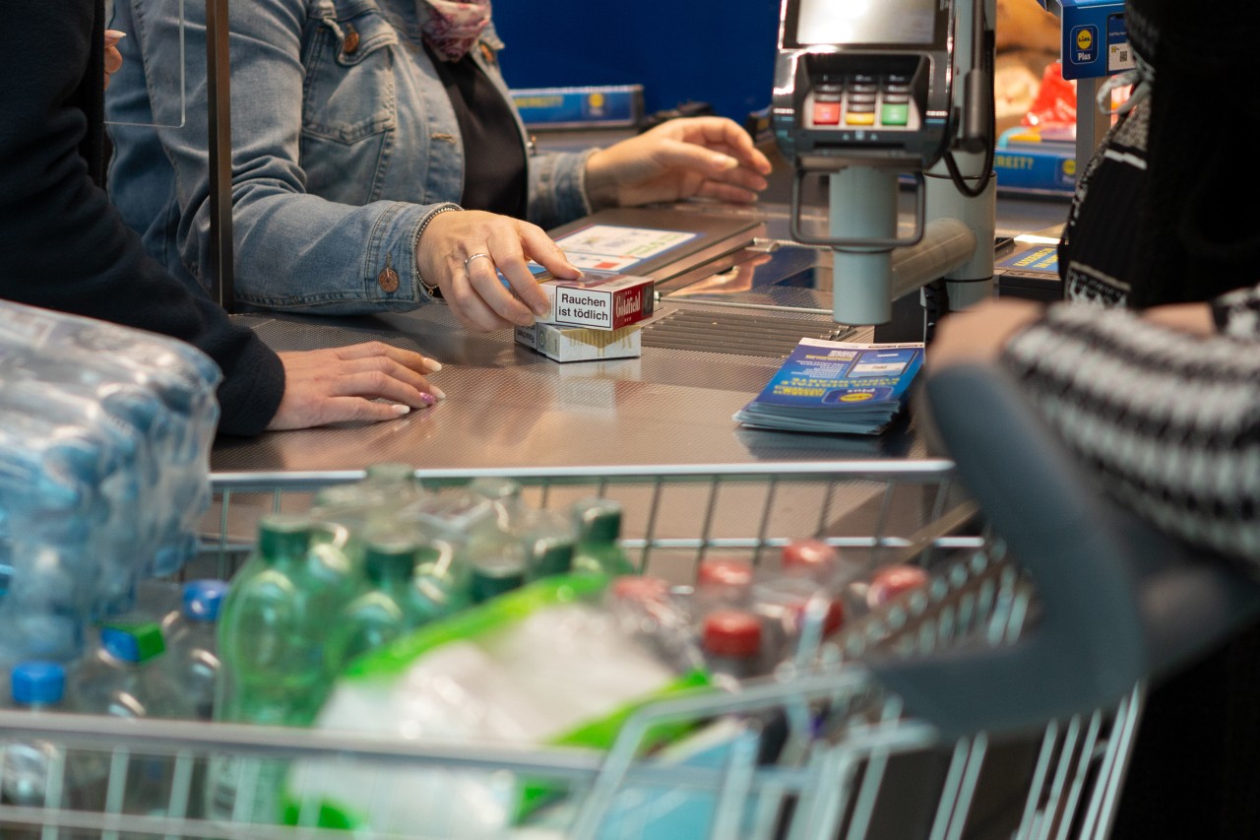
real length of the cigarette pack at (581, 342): 0.09 metres
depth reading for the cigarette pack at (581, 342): 1.61 metres
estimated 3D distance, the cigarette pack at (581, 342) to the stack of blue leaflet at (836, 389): 0.23 metres
